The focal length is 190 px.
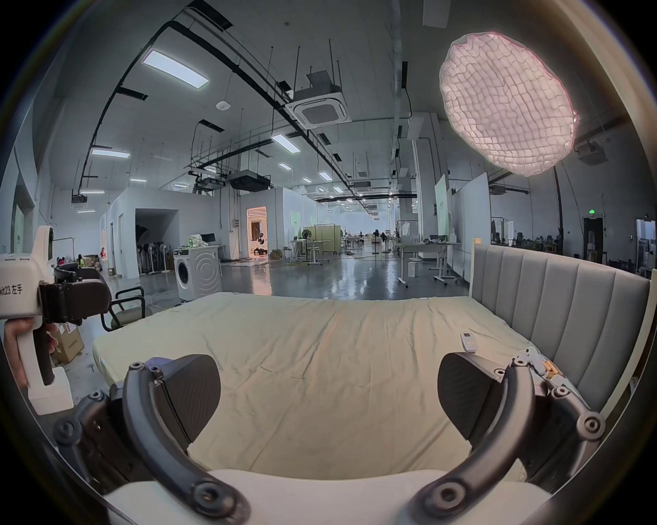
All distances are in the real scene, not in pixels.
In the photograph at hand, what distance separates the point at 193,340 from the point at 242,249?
25.860 feet

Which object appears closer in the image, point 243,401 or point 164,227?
point 243,401

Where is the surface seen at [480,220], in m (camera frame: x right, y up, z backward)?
(2.319, 0.636, -2.324)

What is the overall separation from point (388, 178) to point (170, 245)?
30.994 feet

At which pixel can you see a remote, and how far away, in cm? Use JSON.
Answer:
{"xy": [469, 341], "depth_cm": 58.9}

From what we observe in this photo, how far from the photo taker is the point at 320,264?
611.1 cm

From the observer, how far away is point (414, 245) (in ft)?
10.045

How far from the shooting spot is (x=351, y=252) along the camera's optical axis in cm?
746.2

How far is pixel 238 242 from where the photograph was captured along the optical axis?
25.795ft

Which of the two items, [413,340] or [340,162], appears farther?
[340,162]

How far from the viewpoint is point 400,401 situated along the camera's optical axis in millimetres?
398

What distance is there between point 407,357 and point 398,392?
179 mm

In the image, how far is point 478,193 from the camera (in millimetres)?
2305

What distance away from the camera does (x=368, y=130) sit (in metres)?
6.240

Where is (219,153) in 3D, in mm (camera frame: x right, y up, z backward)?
(-4525, 4531, -6386)

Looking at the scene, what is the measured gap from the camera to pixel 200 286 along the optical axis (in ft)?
8.273

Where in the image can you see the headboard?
[554, 309]

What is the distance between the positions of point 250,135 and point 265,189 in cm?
234.0
